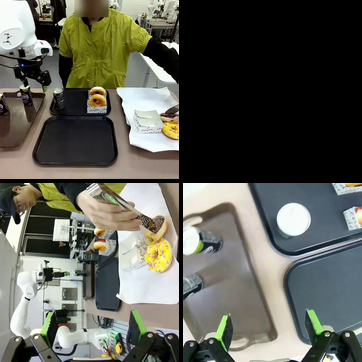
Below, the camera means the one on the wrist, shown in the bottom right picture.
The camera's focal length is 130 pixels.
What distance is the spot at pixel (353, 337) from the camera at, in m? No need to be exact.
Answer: 0.08 m
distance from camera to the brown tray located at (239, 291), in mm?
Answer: 344 mm
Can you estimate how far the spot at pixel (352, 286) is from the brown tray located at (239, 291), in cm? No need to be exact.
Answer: 31 cm
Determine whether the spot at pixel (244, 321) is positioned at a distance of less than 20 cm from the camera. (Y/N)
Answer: N
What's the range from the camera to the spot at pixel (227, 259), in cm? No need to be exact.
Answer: 33 cm
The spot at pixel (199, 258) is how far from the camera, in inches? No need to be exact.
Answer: 13 in
